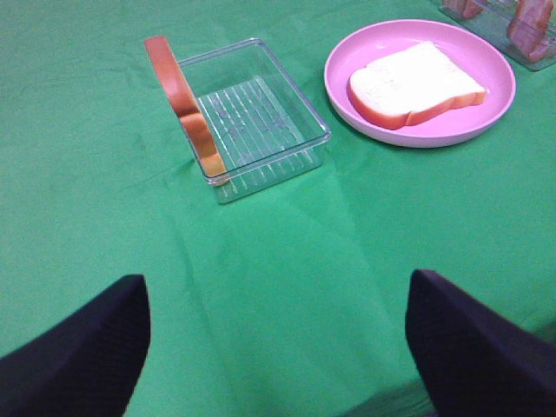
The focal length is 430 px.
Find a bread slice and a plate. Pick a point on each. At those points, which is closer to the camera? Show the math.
Bread slice: pixel (413, 84), depth ≈ 49.2 cm
Plate: pixel (380, 39), depth ≈ 56.1 cm
Depths: 49.2 < 56.1
Closer: bread slice
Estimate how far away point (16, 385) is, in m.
0.068
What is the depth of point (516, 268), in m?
0.376
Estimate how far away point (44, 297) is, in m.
0.389
